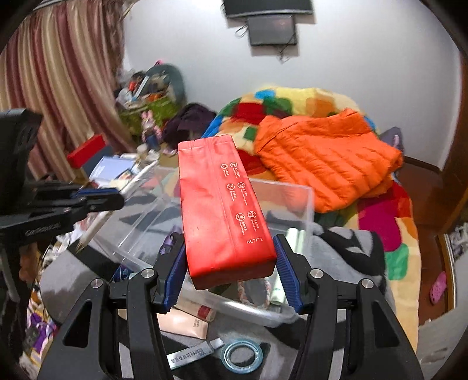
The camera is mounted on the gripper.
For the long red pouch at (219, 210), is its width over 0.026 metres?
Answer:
yes
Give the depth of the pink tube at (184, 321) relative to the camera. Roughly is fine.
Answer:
That's 16 centimetres.
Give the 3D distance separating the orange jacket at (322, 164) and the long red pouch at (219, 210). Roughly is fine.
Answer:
They're about 40 centimetres apart.
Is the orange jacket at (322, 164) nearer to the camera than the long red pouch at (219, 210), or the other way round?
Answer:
It's the long red pouch.
